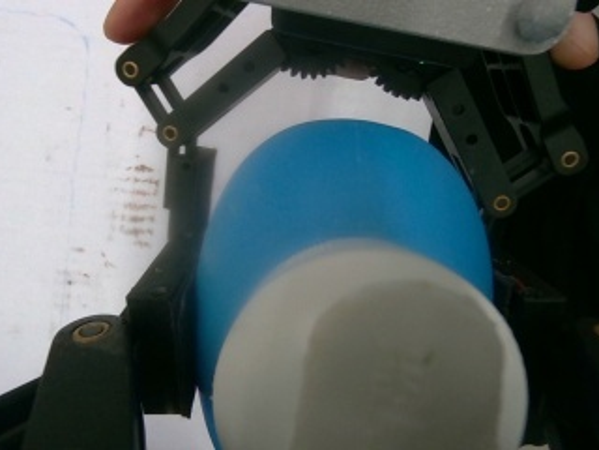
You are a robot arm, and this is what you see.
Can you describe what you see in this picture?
I see a rounded blue object with a pale, round end facing me between the black jaws of a gripper, with a person's fingertips at the top and a marked white surface behind.
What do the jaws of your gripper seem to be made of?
Mostly plastic
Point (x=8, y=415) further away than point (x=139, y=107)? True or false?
False
